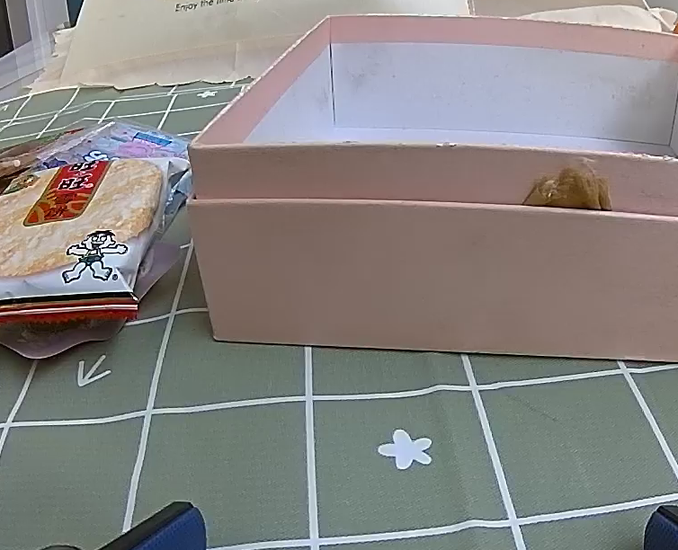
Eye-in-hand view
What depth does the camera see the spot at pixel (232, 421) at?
Approximately 18.3 cm.
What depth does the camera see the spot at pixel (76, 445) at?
Approximately 17.9 cm.
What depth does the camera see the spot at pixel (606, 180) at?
Approximately 16.4 cm.
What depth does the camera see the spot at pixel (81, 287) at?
Approximately 19.8 cm.
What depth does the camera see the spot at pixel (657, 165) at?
Approximately 15.9 cm.
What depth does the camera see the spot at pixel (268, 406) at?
Approximately 18.8 cm.
